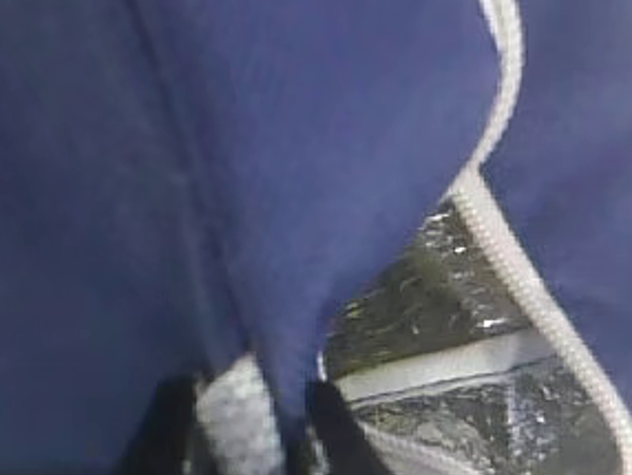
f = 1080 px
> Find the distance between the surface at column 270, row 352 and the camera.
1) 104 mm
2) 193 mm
1) 104 mm
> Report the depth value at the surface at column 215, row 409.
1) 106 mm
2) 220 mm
1) 106 mm
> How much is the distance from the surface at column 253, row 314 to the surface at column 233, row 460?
14 mm
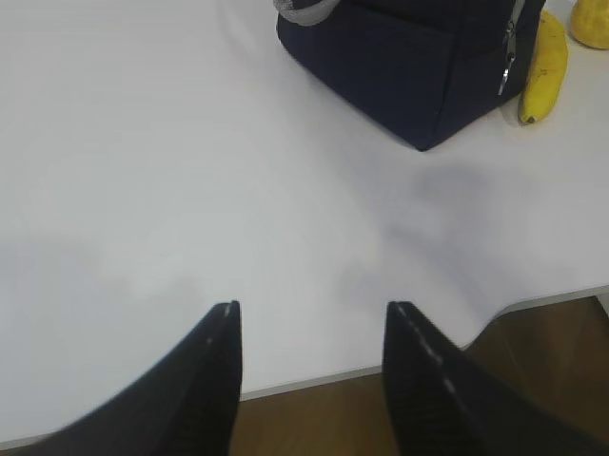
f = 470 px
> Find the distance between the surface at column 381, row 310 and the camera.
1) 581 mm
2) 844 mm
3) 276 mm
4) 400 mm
3) 276 mm
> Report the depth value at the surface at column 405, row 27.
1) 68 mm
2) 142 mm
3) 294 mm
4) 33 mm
3) 294 mm
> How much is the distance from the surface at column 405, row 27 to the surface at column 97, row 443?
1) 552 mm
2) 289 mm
2) 289 mm
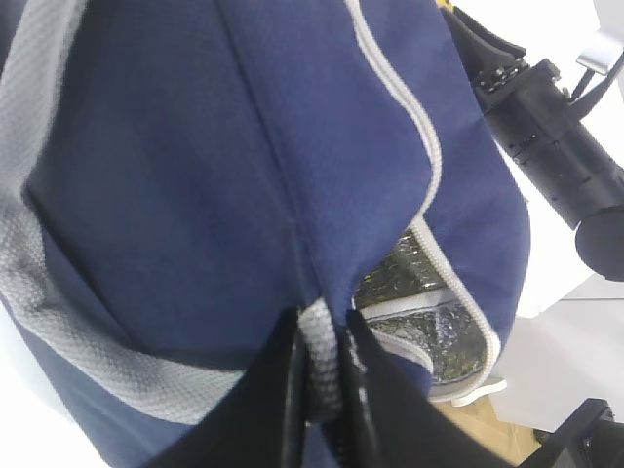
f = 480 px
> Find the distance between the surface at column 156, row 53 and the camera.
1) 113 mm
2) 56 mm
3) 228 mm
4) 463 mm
1) 113 mm
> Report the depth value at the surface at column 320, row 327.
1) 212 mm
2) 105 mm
2) 105 mm
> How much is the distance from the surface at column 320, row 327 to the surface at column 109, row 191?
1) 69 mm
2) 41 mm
1) 69 mm
